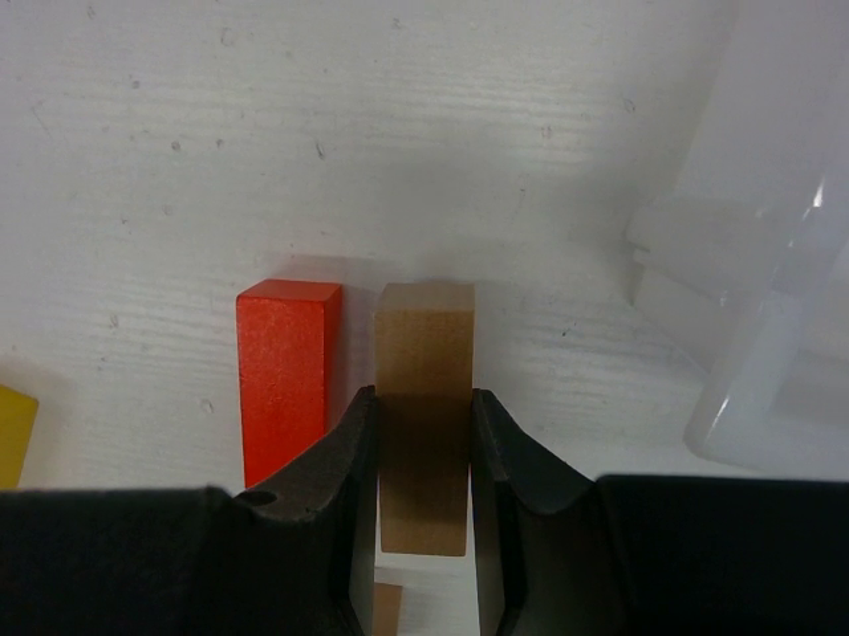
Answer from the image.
Q1. If motion from the red block at (287, 318)'s position to the plain brown bar at (422, 318)'s position continued one more equal step, would it end up to the left or right of the plain brown bar at (422, 318)?
A1. Right

Q2. Would pulling the plain brown bar at (422, 318) toward the red block at (287, 318) mean dragging it to the left in the image?
A2. Yes

